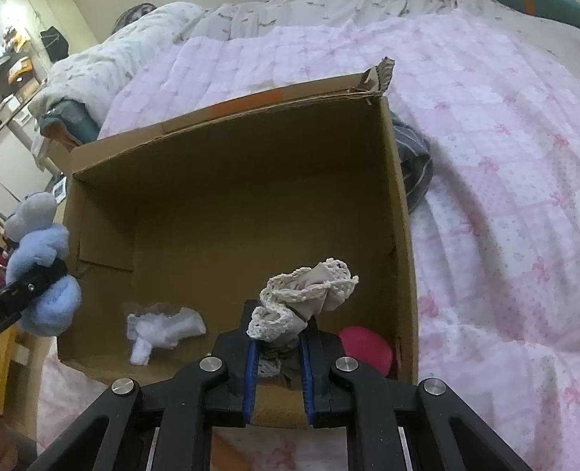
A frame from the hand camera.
### How far away does the spot at pixel x=87, y=85 sit from the point where this was shot?
approx. 0.441m

### Locate the box with one point. Don't guess: give "unknown" if it isn't shown.
x=398, y=195

### Would the spot at pixel x=364, y=330 be more than 0.26m from the camera in this shot?
nope

### Locate any cloth and estimate the distance from the camera (metres). Don't guess: give "unknown" if it isn't shown.
x=164, y=327, 0.233m

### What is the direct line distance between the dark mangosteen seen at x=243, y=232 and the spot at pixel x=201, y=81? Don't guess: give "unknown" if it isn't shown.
unknown

